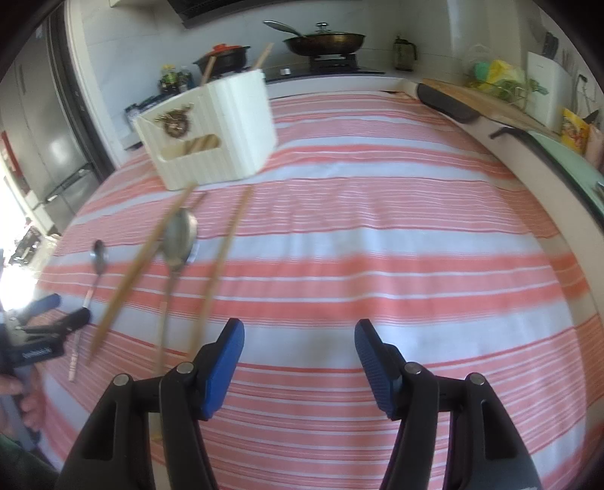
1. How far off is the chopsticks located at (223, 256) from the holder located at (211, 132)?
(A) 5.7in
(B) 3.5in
(A)
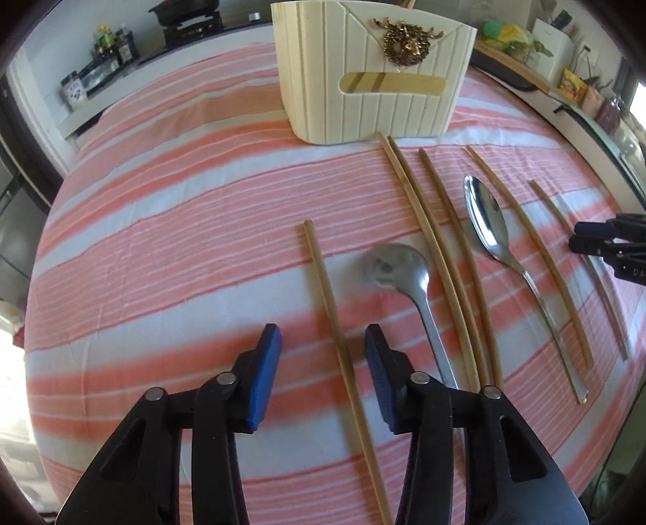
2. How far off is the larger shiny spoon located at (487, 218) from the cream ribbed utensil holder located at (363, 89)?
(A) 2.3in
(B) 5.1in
(B)
